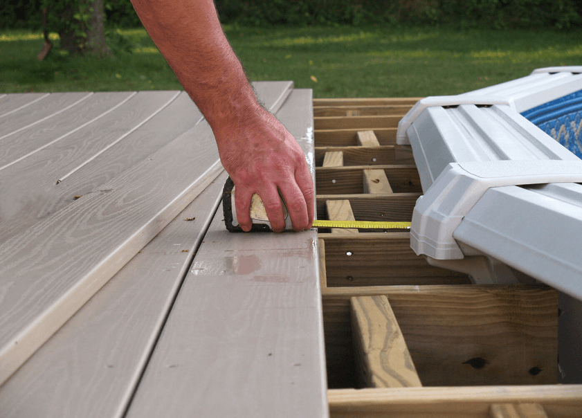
Operator: Depth-wise, which is further back, the spot at pixel (509, 210) or the tape measure?
Robot: the tape measure
Operator: Depth-wise, which is further back, the spot at pixel (171, 210) or the spot at pixel (84, 343)?
Robot: the spot at pixel (171, 210)
Operator: Find the distance between the pressure-treated lumber near (459, 331) and the camera. In inches, please.
Robot: 30.1 in
